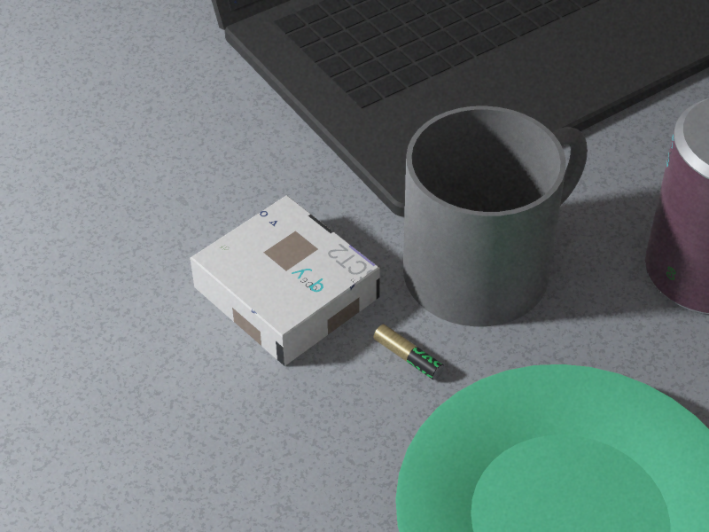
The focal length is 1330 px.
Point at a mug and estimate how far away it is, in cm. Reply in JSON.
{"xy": [479, 246], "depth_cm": 71.7}
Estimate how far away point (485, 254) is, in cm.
72.1
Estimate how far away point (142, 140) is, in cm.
87.5
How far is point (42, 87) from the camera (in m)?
0.912
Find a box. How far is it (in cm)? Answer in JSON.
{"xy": [285, 278], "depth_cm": 75.6}
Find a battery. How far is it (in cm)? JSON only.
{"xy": [409, 352], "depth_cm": 74.2}
